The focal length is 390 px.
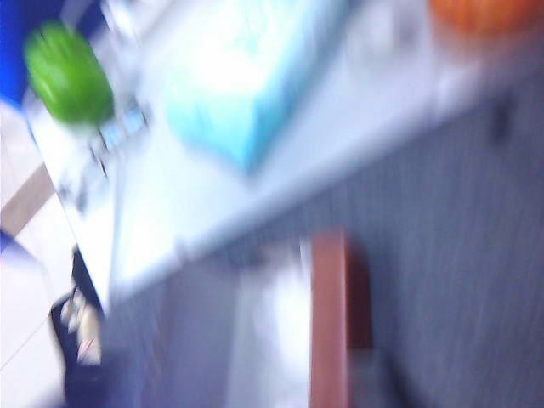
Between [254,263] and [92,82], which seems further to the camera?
[92,82]

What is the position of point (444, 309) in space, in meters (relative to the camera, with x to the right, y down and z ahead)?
(0.083, 0.053, 0.193)

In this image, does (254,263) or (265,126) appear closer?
(254,263)

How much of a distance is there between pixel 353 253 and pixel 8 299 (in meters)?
1.975

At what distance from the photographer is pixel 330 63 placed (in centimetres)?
33.4

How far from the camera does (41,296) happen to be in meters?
1.603

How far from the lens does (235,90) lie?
31.8 cm

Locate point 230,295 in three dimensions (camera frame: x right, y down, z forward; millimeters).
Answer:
(-31, 63, 264)

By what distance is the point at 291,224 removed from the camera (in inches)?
10.30

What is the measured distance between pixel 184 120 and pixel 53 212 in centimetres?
176.2

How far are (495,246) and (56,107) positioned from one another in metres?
0.442

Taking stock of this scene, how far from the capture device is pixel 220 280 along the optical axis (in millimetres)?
273

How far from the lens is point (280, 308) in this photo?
24.0 cm

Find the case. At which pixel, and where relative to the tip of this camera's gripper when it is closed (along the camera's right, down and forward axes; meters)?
(331, 323), offset (0.035, 0.020, 0.089)

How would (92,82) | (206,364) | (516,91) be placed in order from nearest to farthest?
(516,91), (206,364), (92,82)

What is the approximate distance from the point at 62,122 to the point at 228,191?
0.804ft

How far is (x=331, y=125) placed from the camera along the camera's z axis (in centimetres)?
31.0

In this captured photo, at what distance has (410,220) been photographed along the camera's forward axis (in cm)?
22.0
